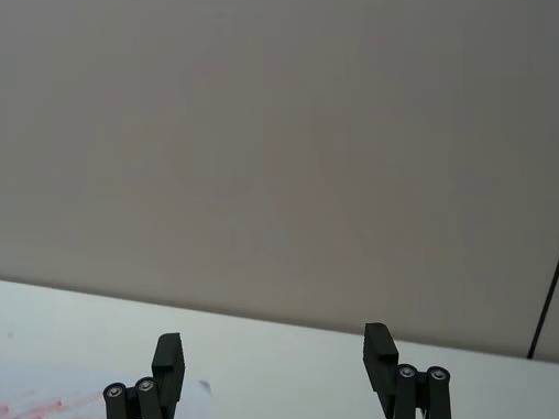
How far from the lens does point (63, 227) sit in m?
0.465

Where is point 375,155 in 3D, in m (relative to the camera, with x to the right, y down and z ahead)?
(0.081, -0.045, 0.374)

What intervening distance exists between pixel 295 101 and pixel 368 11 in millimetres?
86

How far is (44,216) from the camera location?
46.4 cm

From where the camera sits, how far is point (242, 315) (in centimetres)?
46.6

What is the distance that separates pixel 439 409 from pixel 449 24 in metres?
0.284

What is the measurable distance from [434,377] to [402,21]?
0.893 ft

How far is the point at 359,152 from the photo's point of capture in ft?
1.230

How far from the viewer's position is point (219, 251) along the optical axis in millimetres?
440

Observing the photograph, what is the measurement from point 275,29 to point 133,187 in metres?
0.203

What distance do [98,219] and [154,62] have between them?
179mm

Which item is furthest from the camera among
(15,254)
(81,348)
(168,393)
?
(15,254)

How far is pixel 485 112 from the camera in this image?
345mm

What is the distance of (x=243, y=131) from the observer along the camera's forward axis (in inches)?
15.20

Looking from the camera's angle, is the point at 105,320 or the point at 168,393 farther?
the point at 105,320

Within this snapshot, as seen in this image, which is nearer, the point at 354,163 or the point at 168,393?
the point at 168,393

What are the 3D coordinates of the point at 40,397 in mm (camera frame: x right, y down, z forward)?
(-203, 160, 349)

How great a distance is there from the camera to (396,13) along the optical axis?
0.330 meters

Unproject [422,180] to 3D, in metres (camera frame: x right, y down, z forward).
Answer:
(0.121, -0.024, 0.375)

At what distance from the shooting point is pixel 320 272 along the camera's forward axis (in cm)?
42.7

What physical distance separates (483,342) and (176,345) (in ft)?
1.196

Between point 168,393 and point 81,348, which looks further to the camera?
point 81,348

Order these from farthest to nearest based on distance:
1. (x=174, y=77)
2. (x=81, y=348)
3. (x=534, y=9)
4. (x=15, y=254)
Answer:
(x=15, y=254)
(x=81, y=348)
(x=174, y=77)
(x=534, y=9)
